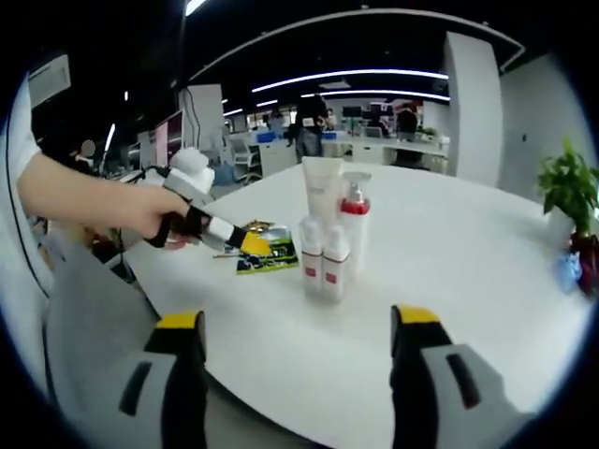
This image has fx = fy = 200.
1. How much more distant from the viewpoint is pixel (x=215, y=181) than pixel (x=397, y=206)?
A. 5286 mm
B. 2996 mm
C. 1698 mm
B
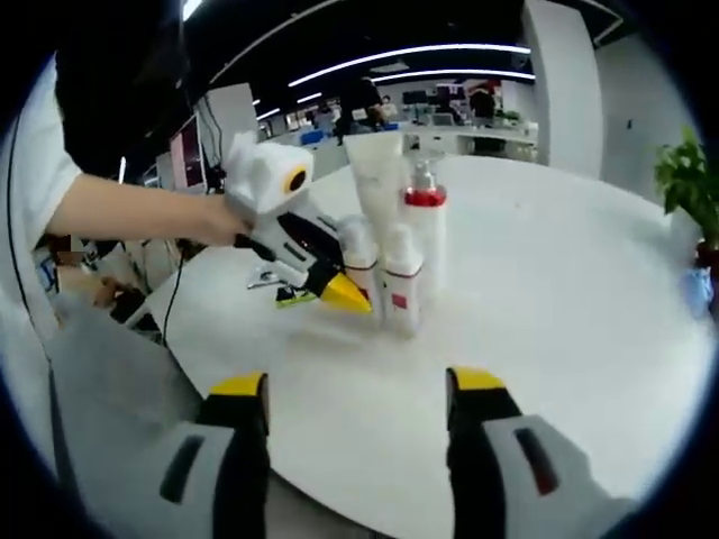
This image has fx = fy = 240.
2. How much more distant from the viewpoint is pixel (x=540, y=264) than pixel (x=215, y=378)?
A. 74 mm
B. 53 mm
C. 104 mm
B
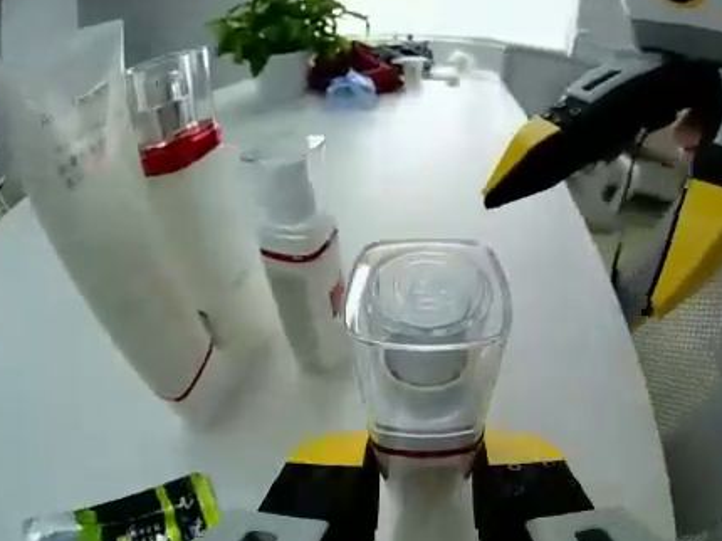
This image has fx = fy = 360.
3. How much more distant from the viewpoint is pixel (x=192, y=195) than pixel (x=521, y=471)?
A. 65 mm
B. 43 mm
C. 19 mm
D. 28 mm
A
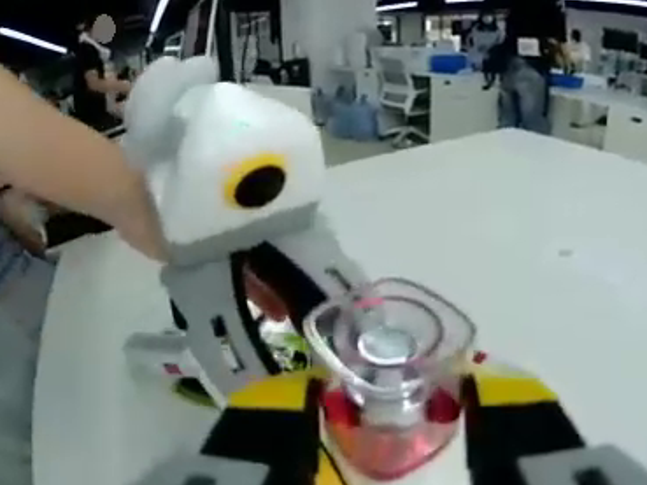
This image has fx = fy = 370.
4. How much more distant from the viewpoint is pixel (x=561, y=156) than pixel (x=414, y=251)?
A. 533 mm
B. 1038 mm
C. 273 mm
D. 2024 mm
C
